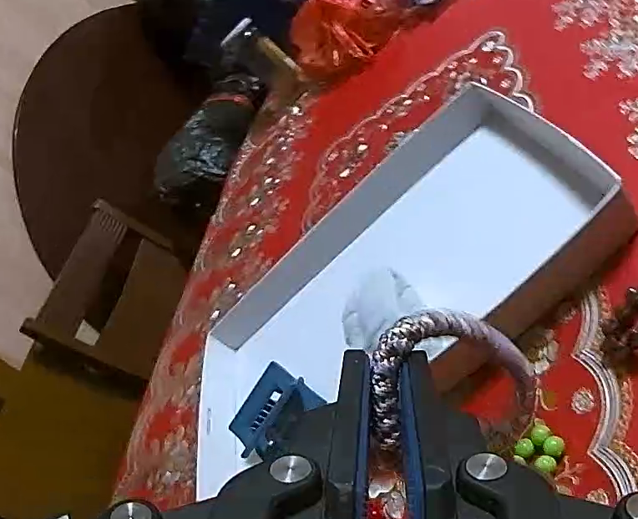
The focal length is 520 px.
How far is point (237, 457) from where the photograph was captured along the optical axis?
396mm

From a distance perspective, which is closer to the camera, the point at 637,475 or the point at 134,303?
the point at 637,475

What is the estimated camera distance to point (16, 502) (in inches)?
31.24

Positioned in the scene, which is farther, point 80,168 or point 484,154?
point 80,168

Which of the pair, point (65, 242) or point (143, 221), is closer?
point (65, 242)

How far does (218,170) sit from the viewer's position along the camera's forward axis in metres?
1.095

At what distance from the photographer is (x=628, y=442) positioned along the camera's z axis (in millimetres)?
180

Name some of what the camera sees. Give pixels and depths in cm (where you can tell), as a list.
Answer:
- white tray [534, 302]: 24.6 cm
- braided cord bracelet [451, 324]

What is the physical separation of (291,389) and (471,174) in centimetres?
20.8

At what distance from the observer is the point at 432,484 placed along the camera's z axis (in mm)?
75

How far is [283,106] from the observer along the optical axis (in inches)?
39.14

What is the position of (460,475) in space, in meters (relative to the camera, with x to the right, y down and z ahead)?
(0.022, 0.035, 0.075)

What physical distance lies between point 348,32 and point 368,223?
44.4 cm

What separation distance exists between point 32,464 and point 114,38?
1307mm

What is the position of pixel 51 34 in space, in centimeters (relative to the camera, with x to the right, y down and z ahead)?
(-90.1, -71.8, 141.8)

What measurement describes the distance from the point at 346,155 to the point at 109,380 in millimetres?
722

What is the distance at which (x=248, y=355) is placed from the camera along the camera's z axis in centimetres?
48.4

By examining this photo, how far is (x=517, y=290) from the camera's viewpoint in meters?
0.239
